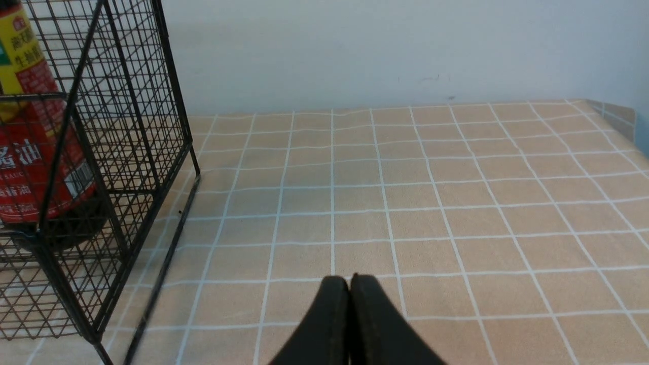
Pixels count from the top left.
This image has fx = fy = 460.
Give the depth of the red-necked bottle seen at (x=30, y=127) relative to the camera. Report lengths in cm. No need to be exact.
roughly 29cm
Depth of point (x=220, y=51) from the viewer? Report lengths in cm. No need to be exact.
roughly 57cm
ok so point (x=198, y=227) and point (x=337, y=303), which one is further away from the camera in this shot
point (x=198, y=227)
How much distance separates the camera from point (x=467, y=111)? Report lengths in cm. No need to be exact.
roughly 58cm
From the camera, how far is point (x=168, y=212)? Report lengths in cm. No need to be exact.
roughly 43cm
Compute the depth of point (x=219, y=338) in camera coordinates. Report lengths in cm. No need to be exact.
roughly 31cm
